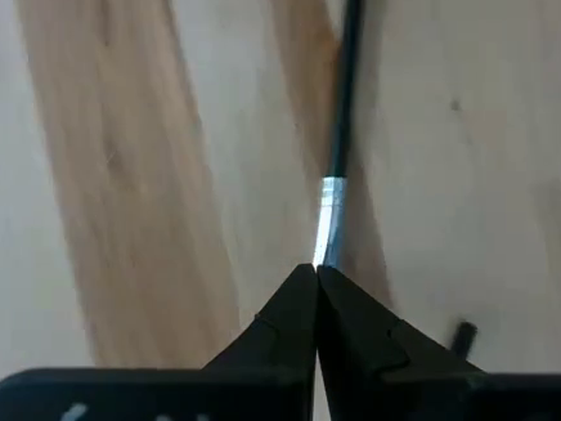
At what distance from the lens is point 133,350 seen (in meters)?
0.119

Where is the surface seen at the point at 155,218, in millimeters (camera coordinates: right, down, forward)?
(-36, 2, 120)

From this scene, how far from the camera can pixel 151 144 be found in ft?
0.395

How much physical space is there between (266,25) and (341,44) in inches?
0.89

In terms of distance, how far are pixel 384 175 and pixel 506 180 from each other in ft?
0.121

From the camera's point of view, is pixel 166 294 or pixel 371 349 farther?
pixel 166 294

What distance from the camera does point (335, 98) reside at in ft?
0.401

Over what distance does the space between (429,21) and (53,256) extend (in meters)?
0.130

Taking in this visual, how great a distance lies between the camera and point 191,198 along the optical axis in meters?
0.120

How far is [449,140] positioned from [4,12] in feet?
0.443

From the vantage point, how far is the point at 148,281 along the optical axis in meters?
0.119

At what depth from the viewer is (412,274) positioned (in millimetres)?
122

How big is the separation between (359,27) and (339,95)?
2.1 centimetres

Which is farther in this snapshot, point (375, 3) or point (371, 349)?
point (375, 3)

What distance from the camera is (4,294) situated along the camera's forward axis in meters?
0.118

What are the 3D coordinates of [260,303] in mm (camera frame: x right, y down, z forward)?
(-6, 27, 120)

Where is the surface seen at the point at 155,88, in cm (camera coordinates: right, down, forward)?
(-3.6, -3.5, 12.1)

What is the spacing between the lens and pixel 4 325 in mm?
118

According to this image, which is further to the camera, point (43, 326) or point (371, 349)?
point (43, 326)

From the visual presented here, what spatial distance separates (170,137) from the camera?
0.396ft
